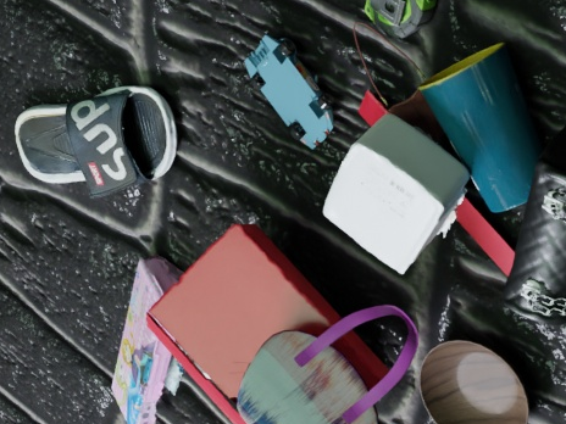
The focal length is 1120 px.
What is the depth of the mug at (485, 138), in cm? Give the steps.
Edge pixels: (451, 65), (526, 202)
Actual size ≈ 12.9 cm
Size in pixels = √((526 - 451)² + (202 - 65)²) = 156 px
Depth = focal length × actual size / size in pixels = 1120 × 12.9 / 156 = 92.6 cm
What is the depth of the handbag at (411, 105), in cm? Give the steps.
Edge pixels: (352, 23), (449, 149)
Actual size ≈ 13.7 cm
Size in pixels = √((449 - 352)² + (149 - 23)²) = 159 px
Depth = focal length × actual size / size in pixels = 1120 × 13.7 / 159 = 96.5 cm
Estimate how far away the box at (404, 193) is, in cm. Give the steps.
Edge pixels: (434, 141), (356, 242)
Actual size ≈ 11.0 cm
Size in pixels = √((434 - 356)² + (242 - 141)²) = 128 px
Depth = focal length × actual size / size in pixels = 1120 × 11.0 / 128 = 96.2 cm
